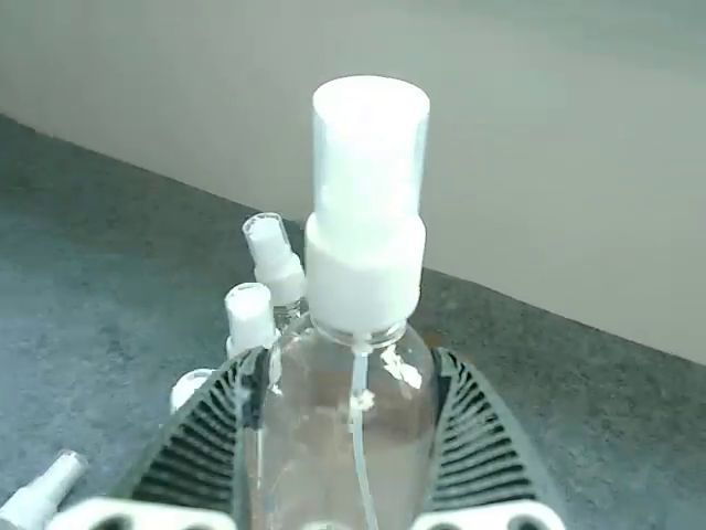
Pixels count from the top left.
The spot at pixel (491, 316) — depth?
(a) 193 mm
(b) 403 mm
(b) 403 mm
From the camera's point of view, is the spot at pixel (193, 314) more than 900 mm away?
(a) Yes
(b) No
(b) No
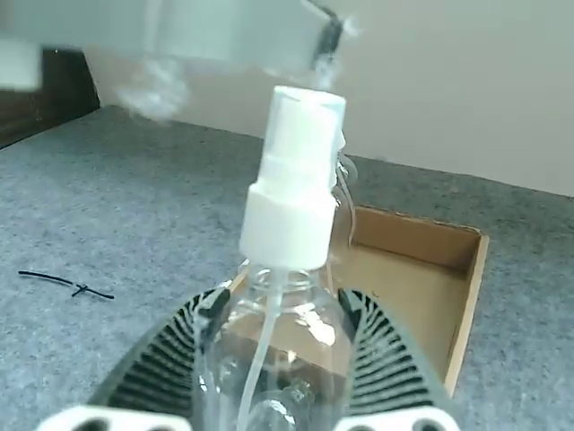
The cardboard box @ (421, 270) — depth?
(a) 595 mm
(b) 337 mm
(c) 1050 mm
(b) 337 mm
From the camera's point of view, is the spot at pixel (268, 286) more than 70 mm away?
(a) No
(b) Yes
(b) Yes
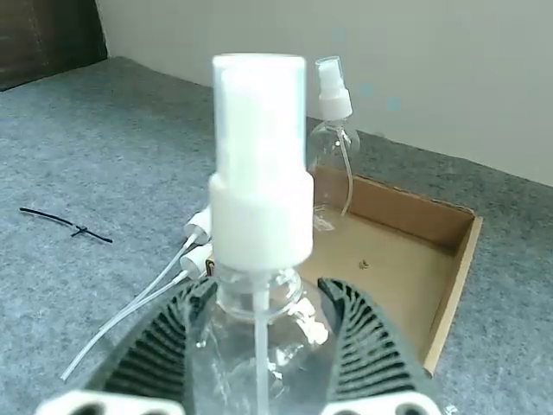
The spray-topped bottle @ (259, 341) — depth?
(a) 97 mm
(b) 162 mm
(a) 97 mm
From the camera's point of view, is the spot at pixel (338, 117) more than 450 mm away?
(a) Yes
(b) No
(b) No
